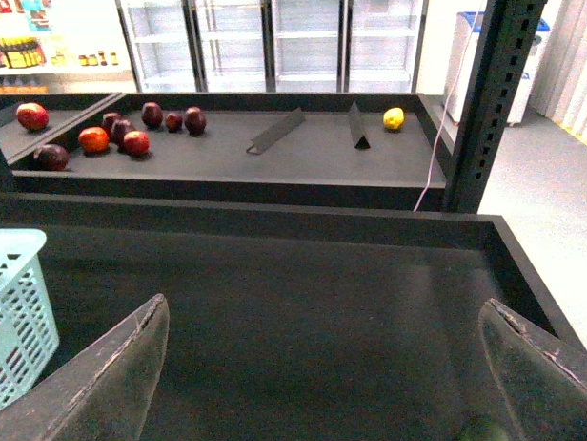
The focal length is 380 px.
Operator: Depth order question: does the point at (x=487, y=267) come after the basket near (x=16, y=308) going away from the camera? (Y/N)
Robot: Y
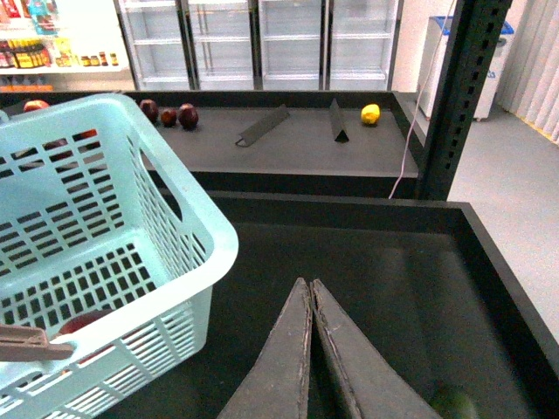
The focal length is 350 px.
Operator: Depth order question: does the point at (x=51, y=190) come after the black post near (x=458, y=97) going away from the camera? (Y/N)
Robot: N
